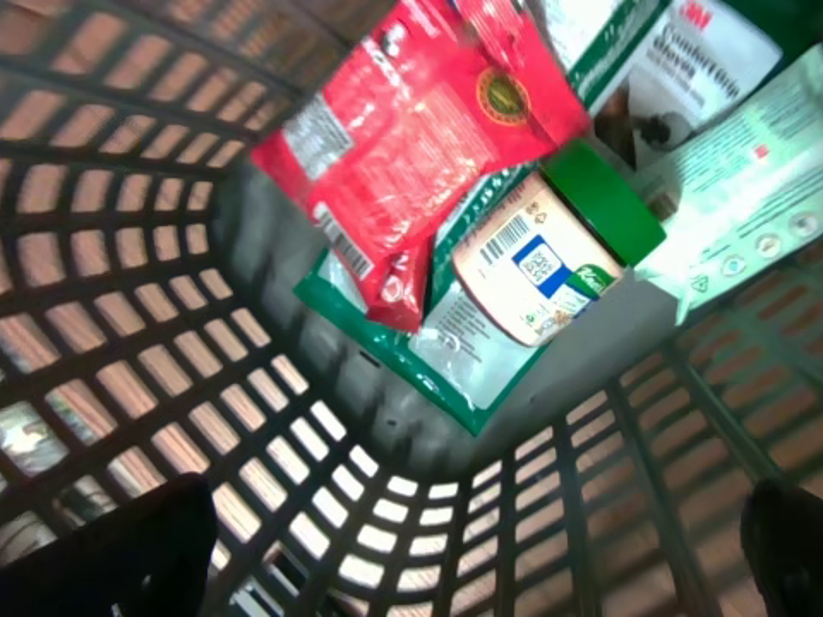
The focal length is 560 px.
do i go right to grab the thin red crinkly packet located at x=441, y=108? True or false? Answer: false
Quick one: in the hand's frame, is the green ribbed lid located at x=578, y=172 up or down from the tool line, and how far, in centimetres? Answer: 2.0 centimetres up
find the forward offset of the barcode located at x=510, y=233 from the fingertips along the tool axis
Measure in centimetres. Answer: around 16.6 centimetres
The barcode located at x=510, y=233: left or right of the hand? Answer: right
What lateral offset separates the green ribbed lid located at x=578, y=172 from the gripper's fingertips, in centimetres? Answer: 4.5 centimetres to the right
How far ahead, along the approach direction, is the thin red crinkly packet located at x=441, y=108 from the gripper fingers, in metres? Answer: around 0.206 metres
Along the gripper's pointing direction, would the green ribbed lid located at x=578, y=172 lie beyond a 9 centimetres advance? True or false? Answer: true
